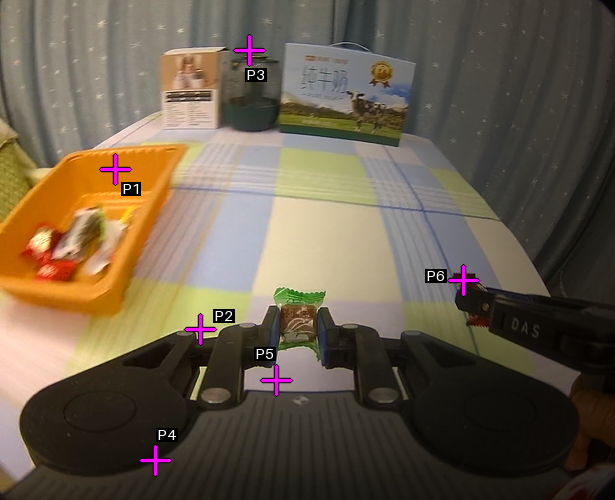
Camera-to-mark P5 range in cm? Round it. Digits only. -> 20
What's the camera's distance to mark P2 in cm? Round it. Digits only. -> 22
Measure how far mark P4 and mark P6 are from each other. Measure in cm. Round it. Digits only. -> 24
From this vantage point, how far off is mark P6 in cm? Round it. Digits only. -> 21
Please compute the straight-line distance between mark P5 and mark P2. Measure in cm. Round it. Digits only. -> 8
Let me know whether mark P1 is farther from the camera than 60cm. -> no
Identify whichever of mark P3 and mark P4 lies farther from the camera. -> mark P3
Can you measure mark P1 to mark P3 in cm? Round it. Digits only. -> 58
